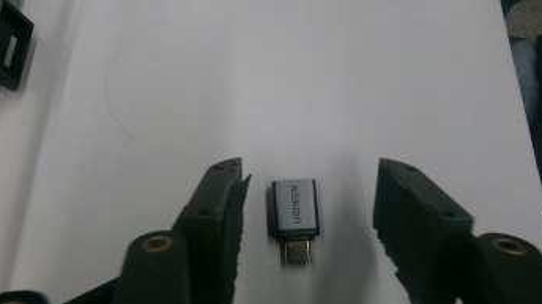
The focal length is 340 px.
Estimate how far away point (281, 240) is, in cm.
11.1
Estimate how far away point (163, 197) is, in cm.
11.7
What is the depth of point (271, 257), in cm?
11.3
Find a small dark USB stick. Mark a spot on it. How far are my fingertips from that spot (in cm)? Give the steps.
Where the fingertips would meet: at (309, 186), depth ≈ 11.4 cm
Small dark USB stick: at (295, 194), depth ≈ 11.2 cm
Forward = object depth − fingertip depth = 11.2 − 11.4 = -0.2 cm
Right of the fingertips ≈ -0.5 cm
Down from the fingertips ≈ 0.2 cm
Distance = √(forward² + right² + down²) = √((-0.2)² + (-0.5)² + 0.2²) = 0.6 cm
